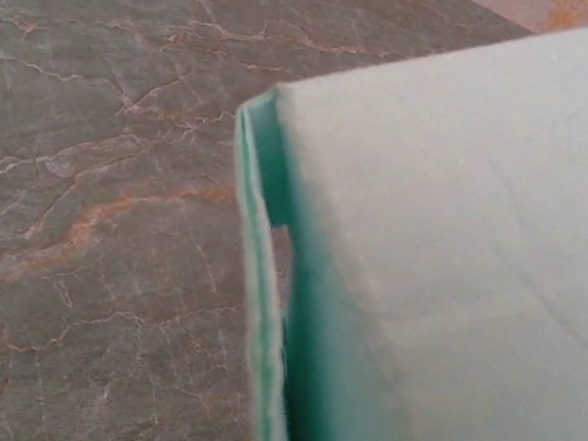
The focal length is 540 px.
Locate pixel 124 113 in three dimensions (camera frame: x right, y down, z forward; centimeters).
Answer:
(-7.5, -4.7, 24.2)

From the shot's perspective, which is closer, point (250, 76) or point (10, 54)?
point (10, 54)

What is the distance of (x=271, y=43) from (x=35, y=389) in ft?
0.73

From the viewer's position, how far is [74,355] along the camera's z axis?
185mm

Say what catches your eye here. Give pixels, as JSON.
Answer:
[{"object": "box", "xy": [517, 294]}]

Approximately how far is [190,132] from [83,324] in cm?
10.4

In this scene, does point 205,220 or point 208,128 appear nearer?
point 205,220

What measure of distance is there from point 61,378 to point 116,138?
0.10m

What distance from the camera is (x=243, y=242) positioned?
9.34 inches

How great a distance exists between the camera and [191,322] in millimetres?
211

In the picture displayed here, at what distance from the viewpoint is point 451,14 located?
0.45 metres

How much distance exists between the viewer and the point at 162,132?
0.812ft

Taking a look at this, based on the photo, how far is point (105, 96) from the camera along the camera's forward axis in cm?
24.1

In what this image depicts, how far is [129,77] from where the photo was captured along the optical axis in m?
0.25

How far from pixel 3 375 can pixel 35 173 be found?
0.254 ft

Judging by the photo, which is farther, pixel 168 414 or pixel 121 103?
pixel 121 103

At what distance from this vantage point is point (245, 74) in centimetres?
29.2

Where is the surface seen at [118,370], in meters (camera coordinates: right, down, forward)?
(-0.062, 0.053, 0.189)
